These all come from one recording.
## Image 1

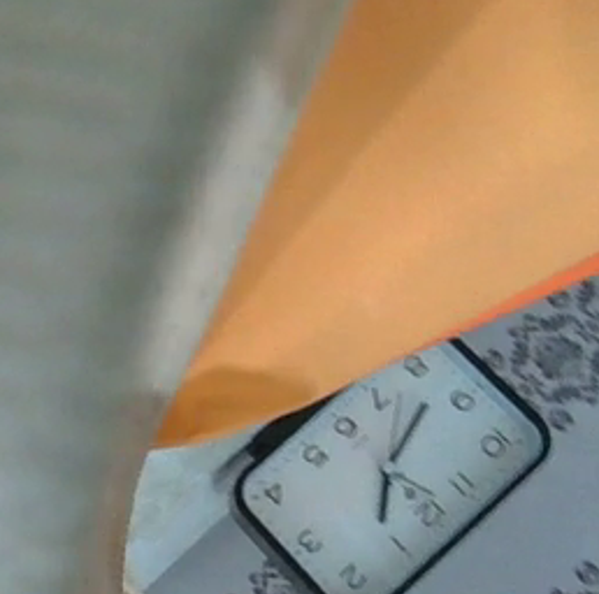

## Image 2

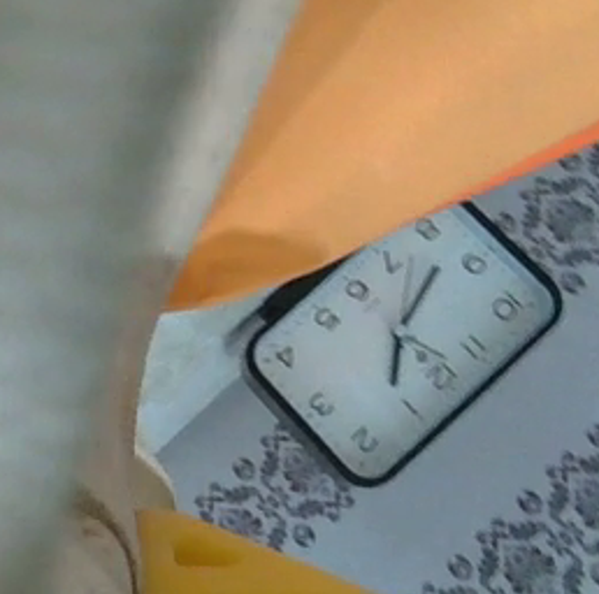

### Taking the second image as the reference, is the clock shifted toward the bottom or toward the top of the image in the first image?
Toward the bottom.

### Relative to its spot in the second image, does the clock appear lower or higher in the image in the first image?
Lower.

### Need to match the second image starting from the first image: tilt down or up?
Down.

